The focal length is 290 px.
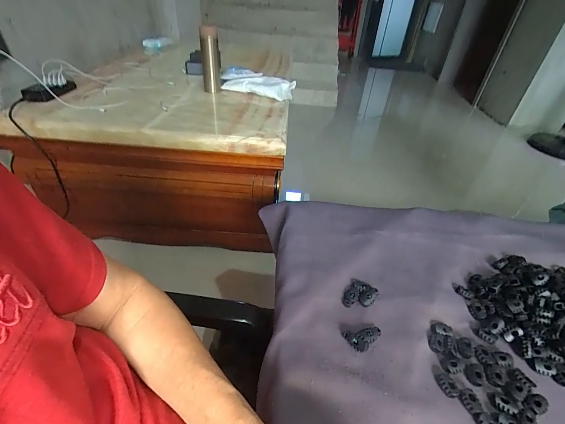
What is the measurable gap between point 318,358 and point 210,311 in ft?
0.505

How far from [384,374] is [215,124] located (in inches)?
33.74

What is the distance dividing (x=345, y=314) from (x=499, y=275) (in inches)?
10.42

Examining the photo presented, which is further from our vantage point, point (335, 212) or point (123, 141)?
point (123, 141)

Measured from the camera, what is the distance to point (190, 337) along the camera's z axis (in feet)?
0.919

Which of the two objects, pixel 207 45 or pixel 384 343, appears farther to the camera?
pixel 207 45

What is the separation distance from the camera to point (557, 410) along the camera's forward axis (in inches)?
11.80

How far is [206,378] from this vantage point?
9.85 inches

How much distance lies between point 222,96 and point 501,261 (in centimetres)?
118.7

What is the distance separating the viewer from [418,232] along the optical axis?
487 mm

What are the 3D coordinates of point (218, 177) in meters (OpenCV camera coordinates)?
(-0.212, -0.113, 0.960)

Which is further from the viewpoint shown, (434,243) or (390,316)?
(434,243)

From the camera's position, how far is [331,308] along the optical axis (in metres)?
0.373

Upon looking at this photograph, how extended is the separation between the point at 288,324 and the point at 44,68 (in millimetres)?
1364

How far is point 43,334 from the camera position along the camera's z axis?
0.577ft

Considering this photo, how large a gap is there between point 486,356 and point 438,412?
0.333 ft

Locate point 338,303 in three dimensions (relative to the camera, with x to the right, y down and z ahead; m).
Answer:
(0.073, 0.119, 0.381)

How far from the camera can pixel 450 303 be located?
392 mm

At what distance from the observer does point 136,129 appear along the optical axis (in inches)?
34.67

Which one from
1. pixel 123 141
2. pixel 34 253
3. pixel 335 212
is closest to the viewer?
pixel 34 253

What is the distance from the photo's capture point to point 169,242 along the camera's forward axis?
1.169 metres

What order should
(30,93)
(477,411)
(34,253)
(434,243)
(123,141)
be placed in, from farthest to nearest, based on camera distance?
(30,93) → (123,141) → (434,243) → (477,411) → (34,253)

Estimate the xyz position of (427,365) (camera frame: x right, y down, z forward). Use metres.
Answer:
(0.162, 0.172, 0.327)
